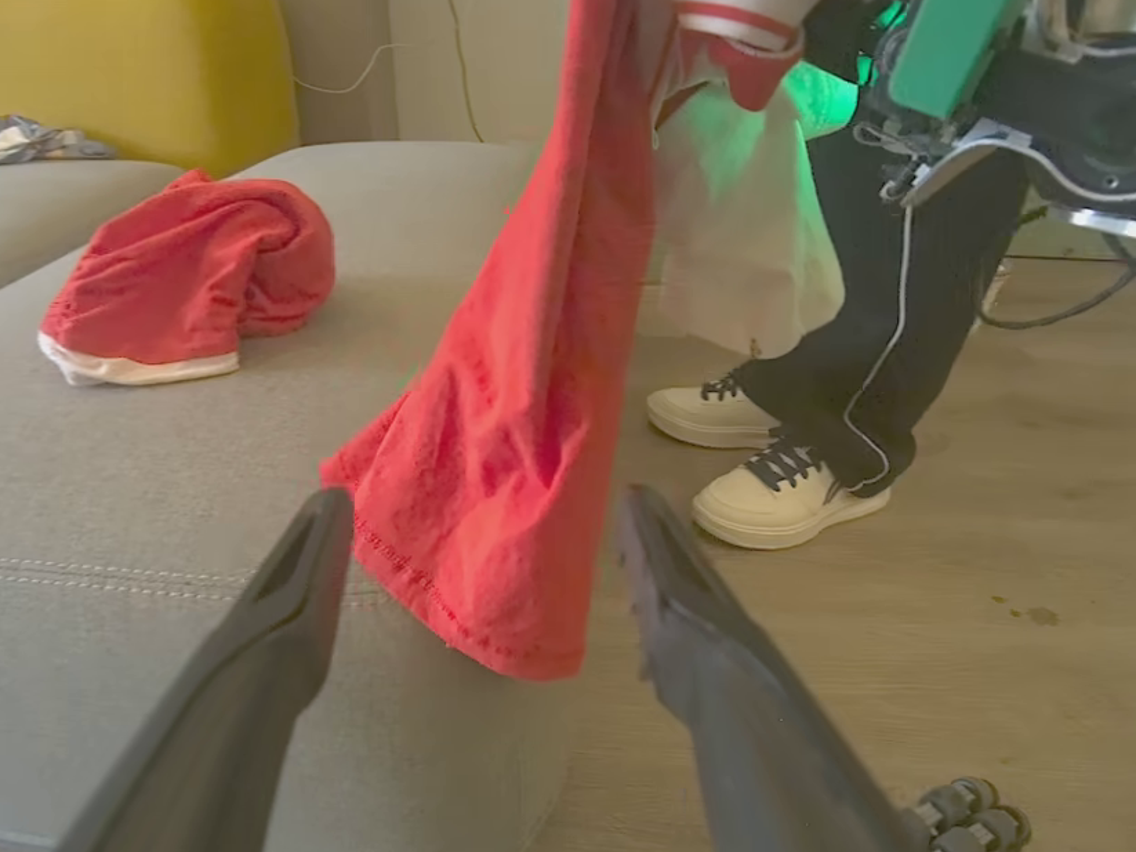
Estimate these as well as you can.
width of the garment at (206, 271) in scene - 11.0 centimeters
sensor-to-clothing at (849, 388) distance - 75.4 centimeters
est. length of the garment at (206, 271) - 18.4 centimeters
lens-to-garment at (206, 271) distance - 41.5 centimeters
